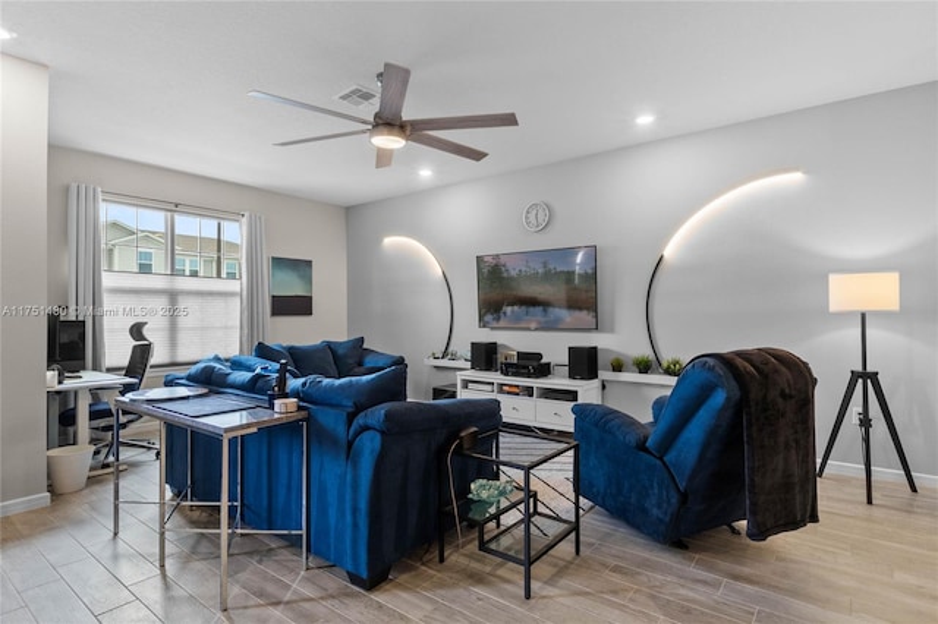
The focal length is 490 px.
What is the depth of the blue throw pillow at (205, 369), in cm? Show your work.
Opposite edges: (187, 371), (231, 371)
Real size ≈ 28.1 cm
Size in the image = 231 - 187 = 44 px
Depth = focal length * real size / size in the image = 490 * 28.1 / 44 = 312.9 cm
